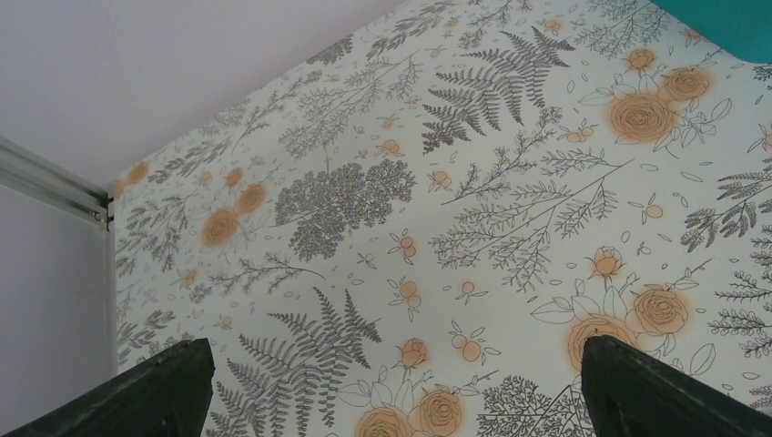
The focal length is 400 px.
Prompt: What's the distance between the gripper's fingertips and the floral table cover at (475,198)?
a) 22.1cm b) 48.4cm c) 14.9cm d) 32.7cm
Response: a

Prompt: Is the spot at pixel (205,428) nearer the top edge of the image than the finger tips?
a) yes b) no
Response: b

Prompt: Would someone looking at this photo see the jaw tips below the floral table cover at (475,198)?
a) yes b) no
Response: a

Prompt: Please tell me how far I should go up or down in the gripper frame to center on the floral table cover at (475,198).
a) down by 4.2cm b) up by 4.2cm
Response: a

